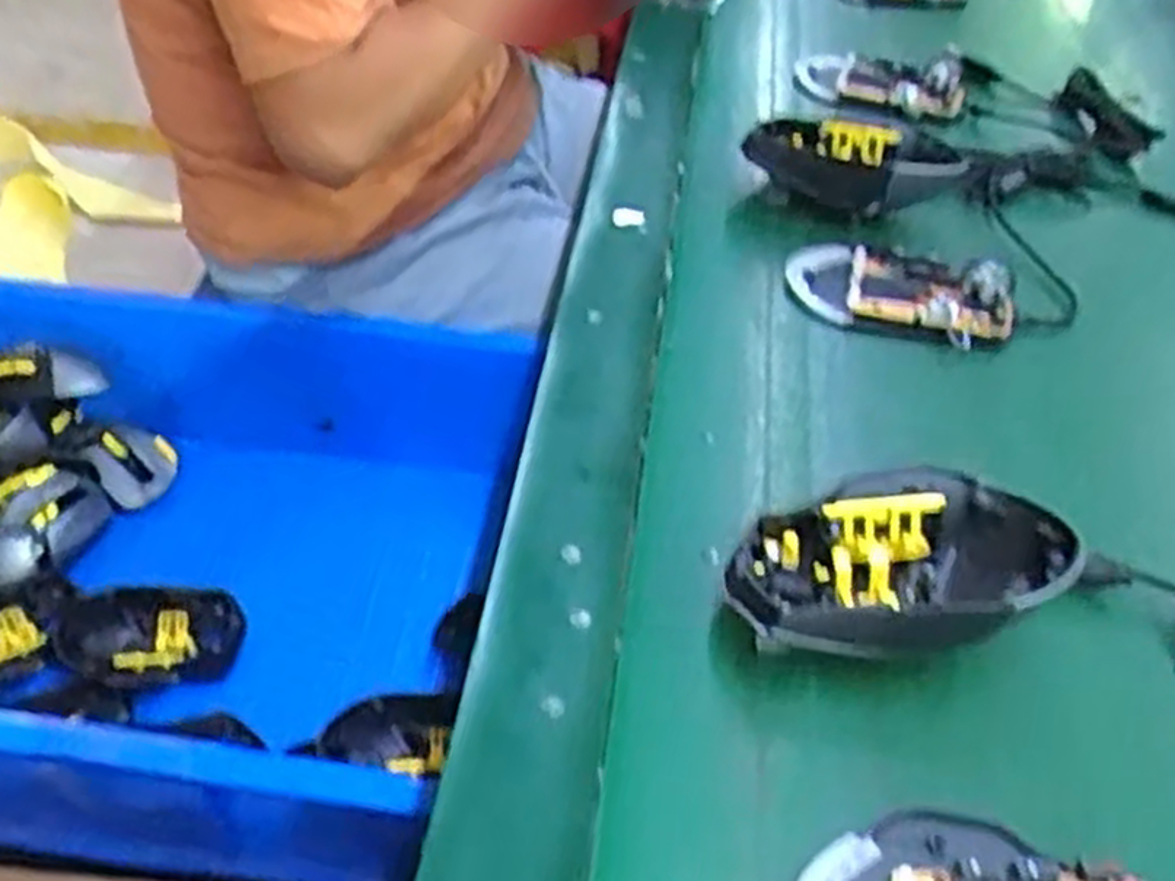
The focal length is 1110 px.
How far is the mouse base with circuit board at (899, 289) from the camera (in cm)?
55.2
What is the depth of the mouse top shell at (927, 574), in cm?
40.6
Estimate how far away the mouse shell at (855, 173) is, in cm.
62.3
